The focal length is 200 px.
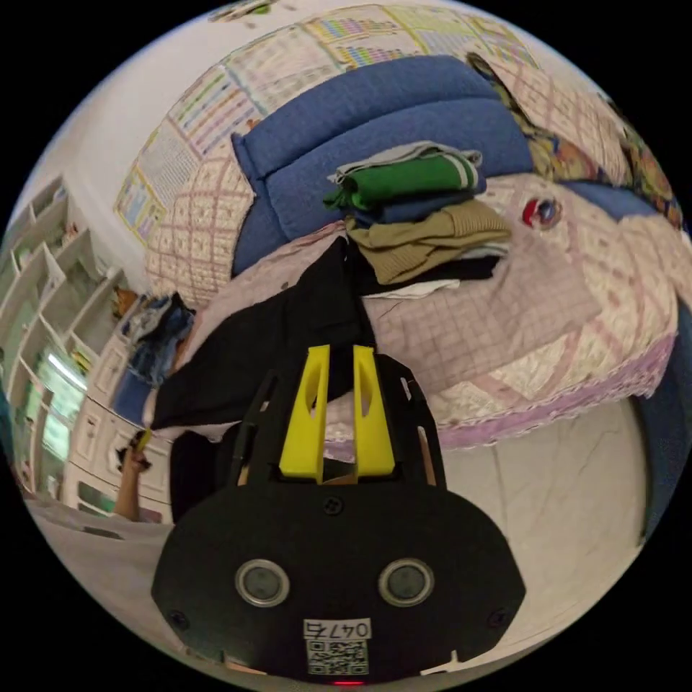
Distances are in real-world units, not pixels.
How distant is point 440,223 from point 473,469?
813 millimetres

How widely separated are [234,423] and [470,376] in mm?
458

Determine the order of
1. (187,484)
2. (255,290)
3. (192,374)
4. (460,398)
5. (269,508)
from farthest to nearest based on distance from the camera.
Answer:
1. (255,290)
2. (192,374)
3. (187,484)
4. (460,398)
5. (269,508)

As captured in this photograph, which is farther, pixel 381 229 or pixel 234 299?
pixel 234 299

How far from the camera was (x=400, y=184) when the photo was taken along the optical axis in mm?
234

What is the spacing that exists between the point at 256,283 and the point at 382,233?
665mm

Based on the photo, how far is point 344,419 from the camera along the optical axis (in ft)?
1.056

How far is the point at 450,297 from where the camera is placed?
0.304m

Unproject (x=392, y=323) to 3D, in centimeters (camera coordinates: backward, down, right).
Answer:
(-33.0, -4.8, 7.2)

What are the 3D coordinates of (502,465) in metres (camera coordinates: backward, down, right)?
(-0.568, 0.433, 0.585)

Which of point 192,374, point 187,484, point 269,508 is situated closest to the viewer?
point 269,508

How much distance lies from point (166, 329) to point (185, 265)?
1.201 feet

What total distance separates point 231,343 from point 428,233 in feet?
1.735

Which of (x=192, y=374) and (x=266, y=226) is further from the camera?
(x=266, y=226)

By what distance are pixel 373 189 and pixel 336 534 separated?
13.47 inches

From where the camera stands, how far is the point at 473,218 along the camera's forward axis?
25.6 cm

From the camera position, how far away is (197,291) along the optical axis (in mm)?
919

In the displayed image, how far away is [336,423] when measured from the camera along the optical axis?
329 mm

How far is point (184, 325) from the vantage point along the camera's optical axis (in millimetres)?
938

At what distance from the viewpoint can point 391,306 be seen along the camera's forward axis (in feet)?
1.137

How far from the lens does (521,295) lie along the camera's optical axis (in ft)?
0.762

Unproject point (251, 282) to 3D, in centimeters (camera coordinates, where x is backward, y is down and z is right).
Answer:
(-81.7, -31.2, -43.5)

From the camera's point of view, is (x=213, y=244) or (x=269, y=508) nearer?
(x=269, y=508)
